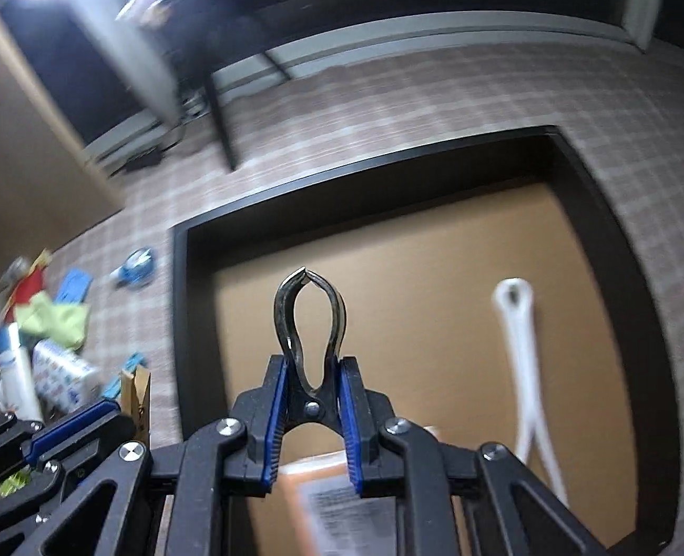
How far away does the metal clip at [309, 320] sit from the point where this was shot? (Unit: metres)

In camera coordinates, the metal clip at [309, 320] has a depth of 0.225 m.

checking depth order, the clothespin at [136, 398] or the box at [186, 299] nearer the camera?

The clothespin at [136, 398] and the box at [186, 299] differ in depth, and the closer of them is the clothespin.

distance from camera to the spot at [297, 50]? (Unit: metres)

From where the picture was taken, the spot at [297, 50] is about 0.333 m away.

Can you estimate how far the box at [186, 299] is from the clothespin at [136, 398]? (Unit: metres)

The clothespin at [136, 398] and the box at [186, 299] are 0.085 m apart.

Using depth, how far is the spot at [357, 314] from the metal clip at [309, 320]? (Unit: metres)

The direct distance between the spot at [357, 314] and the metal clip at [309, 320] works out to 0.034 m.

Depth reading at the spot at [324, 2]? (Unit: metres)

The distance from the camera to the spot at [324, 2] comes out to 0.290 m.

